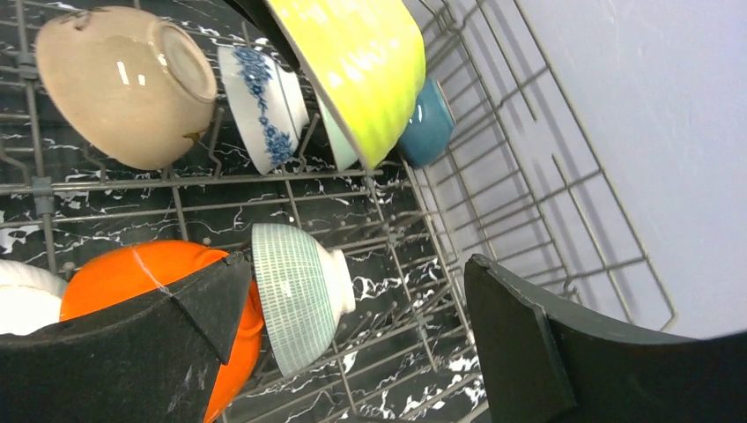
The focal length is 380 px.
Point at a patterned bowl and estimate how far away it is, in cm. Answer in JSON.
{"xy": [304, 284], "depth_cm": 24.5}
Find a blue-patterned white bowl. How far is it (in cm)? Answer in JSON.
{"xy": [262, 88], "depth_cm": 30.8}
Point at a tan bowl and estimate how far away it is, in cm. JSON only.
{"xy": [128, 78], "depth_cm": 23.7}
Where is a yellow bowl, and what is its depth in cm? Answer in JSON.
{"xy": [353, 37], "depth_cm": 14.2}
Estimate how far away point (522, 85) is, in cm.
41.2
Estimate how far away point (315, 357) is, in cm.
26.1
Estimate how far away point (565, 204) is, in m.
0.41
